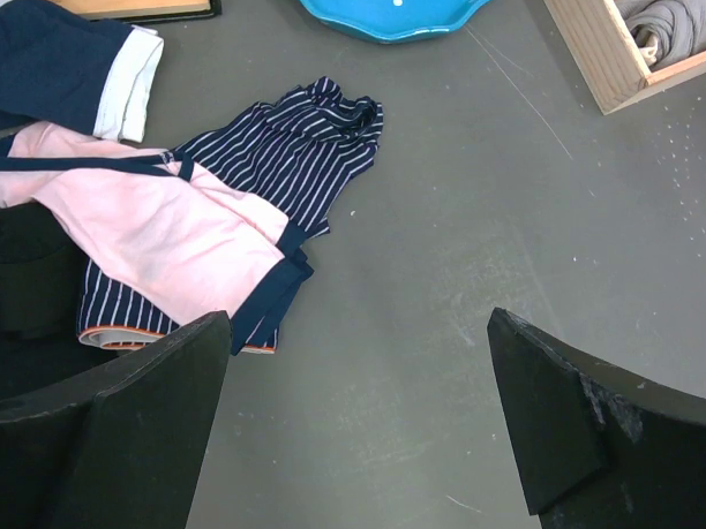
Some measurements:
The distance between the lens and the surface at (613, 490) is 7.6 centimetres.
The estimated depth of the surface at (599, 252) from the camera is 33.6 centimetres.
Out of the surface at (158, 515) and the surface at (608, 280), closest to the camera is the surface at (158, 515).
The surface at (134, 477) appears at a camera distance of 8.8 centimetres.
The range from the camera to the surface at (536, 319) is 32.6 centimetres.
The z-distance from the camera to the surface at (411, 469) is 30.5 centimetres.
